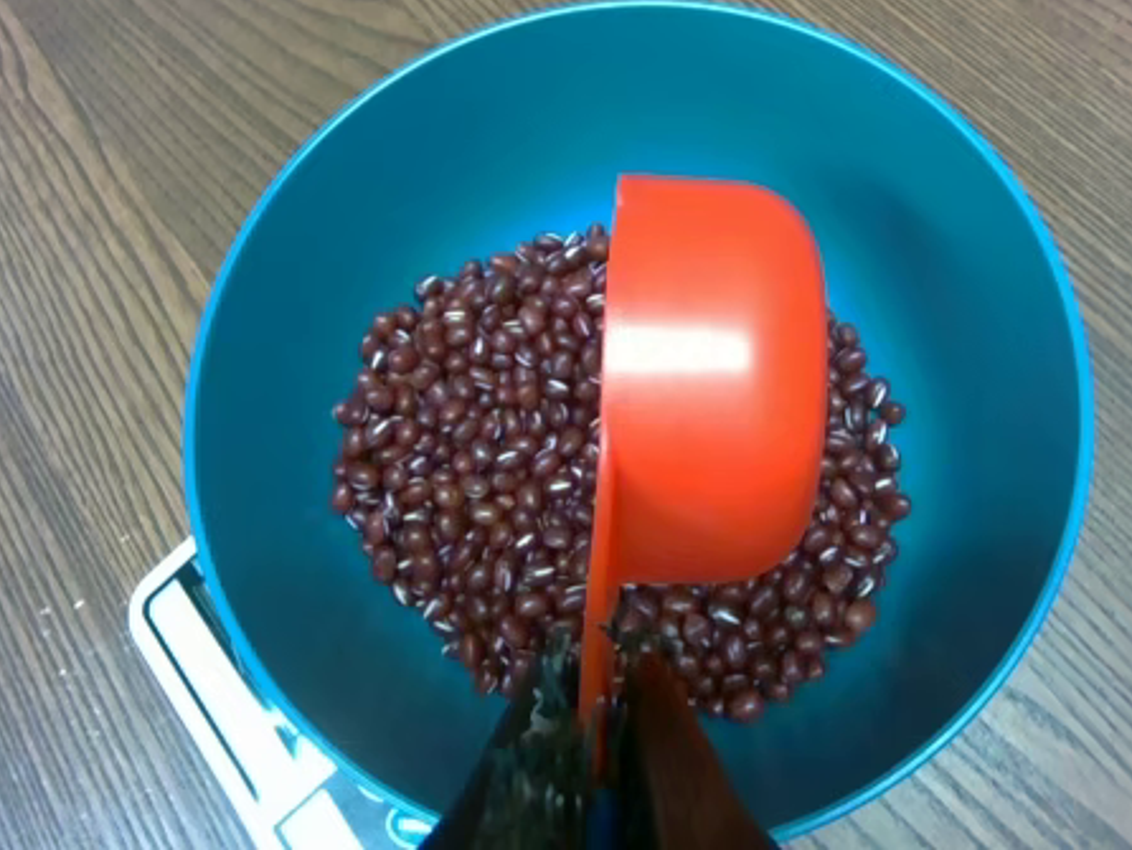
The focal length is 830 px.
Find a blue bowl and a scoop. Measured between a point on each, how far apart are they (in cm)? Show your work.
Blue bowl: pixel (470, 156), depth ≈ 20.0 cm
Scoop: pixel (714, 303), depth ≈ 10.3 cm
Difference across the image ≈ 6.6 cm
Depth difference = 20.0 − 10.3 = 9.7 cm
Distance = √(difference across the image² + depth difference²) = √(6.6² + 9.7²) = 11.7 cm
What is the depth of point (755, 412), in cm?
10.2
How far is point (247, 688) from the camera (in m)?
0.222
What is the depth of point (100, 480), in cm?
26.3
